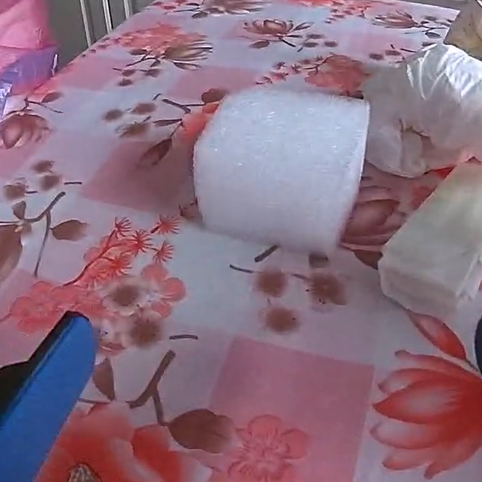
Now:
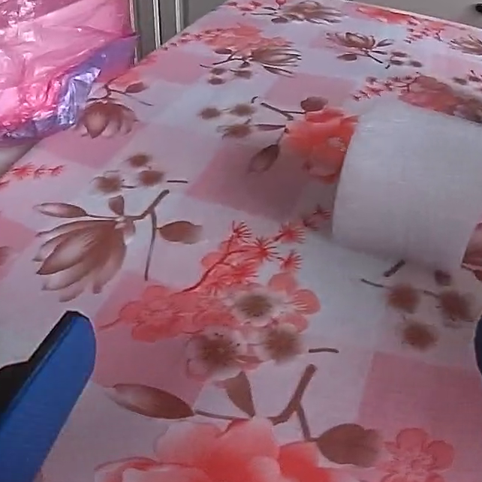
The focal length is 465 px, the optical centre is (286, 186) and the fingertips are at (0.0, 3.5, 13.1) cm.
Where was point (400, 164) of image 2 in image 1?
[252, 148]
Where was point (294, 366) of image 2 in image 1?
[155, 352]
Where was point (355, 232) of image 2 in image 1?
[221, 219]
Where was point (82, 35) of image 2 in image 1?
out of view
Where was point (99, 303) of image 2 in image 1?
out of view
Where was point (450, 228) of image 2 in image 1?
[316, 208]
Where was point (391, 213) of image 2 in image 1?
[252, 198]
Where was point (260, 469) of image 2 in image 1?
[115, 450]
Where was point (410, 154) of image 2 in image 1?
[262, 137]
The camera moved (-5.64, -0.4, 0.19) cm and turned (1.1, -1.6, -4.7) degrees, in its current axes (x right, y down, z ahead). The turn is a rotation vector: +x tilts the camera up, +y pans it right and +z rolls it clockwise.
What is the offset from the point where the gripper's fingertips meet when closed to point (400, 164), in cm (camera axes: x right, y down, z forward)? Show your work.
In image 1: (252, 148)
Lens distortion: small
Without the rotation = (252, 148) rotated by (-1.1, 1.6, 4.7) degrees = (268, 155)
Parallax in x = 268 - 400 = -132 px
Pixels from centre = 268 - 286 = -18 px
Depth = (focal length * move right - pixels from centre * move ahead) / parallax = (465 * (-5.64) - (-18) * 0.19) / (-132) = (-2622.6 - (-3.42)) / (-132) = -2619.18 / (-132) = 19.8 cm
Right of the camera = (x - centre x) * depth / focal length = (400 - 286) * 19.8 / 465 = 4.9 cm
Down from the camera = (y - centre y) * depth / focal length = (164 - 186) * 19.8 / 465 = -0.9 cm
From the fingertips = (right, down, depth) - fingertips = (4.9, -0.9, 19.8) - (0.0, 3.5, 13.1) = (4.9, -4.4, 6.7) cm
Between the fingers? no
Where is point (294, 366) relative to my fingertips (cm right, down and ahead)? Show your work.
In image 1: (155, 352)
Lens distortion: too large to triangulate
Estimated depth ~ 17.0 cm
Right of the camera ~ 0.3 cm
Down from the camera ~ 6.9 cm
From the fingertips = (right, down, depth) - fingertips = (0.3, 6.9, 17.0) - (0.0, 3.5, 13.1) = (0.3, 3.4, 3.9) cm
Between the fingers? no
